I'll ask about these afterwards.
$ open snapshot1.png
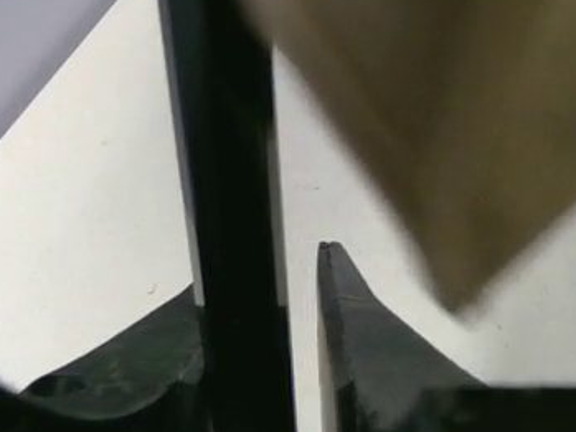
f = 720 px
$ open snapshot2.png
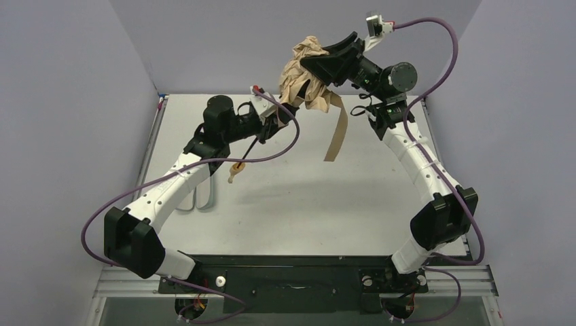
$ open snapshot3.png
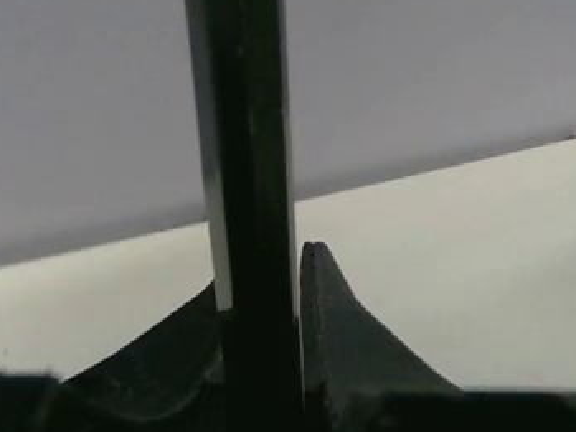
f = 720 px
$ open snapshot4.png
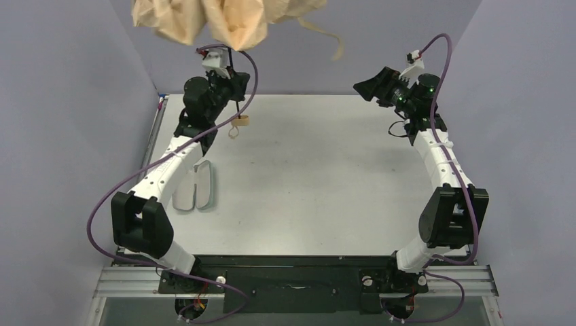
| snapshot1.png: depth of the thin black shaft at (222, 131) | 9 centimetres. |
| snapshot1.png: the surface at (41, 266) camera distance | 54 centimetres. |
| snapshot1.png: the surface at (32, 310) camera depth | 52 centimetres. |
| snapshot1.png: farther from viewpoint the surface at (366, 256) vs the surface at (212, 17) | The surface at (366, 256). |
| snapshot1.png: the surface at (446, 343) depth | 45 centimetres. |
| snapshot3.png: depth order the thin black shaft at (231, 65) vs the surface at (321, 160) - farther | The surface at (321, 160). |
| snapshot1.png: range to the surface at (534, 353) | 44 centimetres. |
